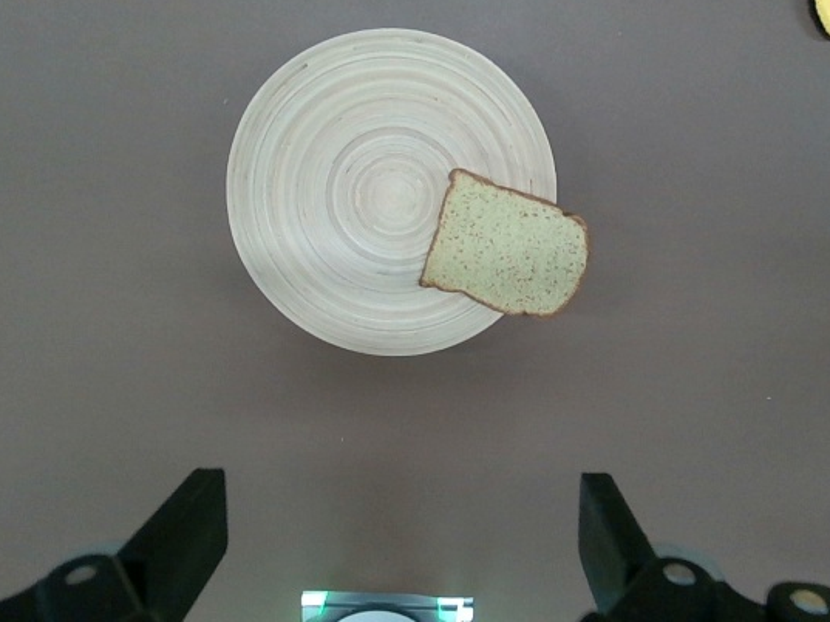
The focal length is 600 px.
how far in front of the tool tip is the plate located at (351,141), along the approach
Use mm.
413 millimetres
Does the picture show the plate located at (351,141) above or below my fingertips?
Above
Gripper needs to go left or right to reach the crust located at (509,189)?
Right
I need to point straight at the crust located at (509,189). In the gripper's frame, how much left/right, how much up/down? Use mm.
69 millimetres right, then 90 millimetres up
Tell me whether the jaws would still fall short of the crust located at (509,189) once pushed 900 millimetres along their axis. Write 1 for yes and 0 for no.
0
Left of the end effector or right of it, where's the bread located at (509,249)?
Right
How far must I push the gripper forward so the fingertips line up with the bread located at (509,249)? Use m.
0.391 metres
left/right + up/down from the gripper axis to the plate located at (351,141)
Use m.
0.077 metres left, then 0.136 metres up
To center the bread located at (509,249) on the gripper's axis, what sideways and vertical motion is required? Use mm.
70 millimetres right, then 35 millimetres up
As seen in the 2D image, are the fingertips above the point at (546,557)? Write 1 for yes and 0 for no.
1
